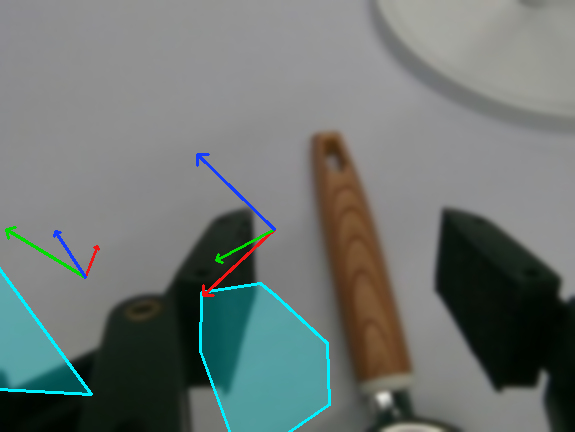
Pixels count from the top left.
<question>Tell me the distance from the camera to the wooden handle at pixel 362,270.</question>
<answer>~6.0 inches</answer>
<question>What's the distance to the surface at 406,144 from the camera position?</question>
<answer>~8.0 inches</answer>
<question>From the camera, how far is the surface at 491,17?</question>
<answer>~9.8 inches</answer>
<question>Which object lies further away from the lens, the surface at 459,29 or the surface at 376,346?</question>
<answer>The surface at 459,29</answer>
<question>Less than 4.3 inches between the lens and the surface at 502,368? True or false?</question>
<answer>True</answer>
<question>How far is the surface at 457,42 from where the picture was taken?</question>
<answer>~9.3 inches</answer>
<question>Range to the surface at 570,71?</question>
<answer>~8.9 inches</answer>
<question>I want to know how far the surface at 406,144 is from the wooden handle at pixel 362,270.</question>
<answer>~3.4 inches</answer>
